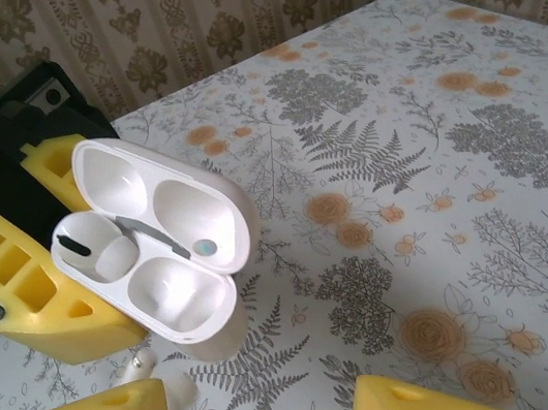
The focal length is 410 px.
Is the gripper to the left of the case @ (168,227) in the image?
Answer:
no
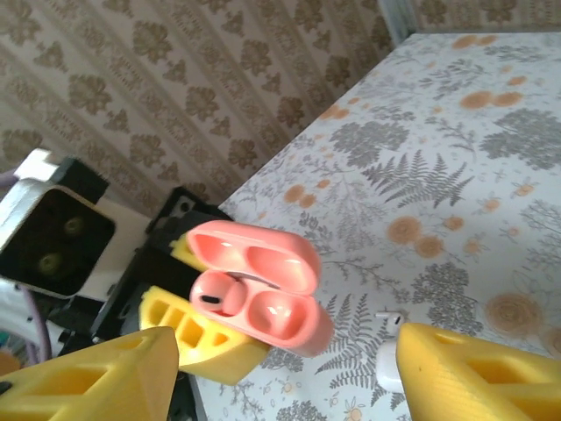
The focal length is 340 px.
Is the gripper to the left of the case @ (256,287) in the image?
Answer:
no
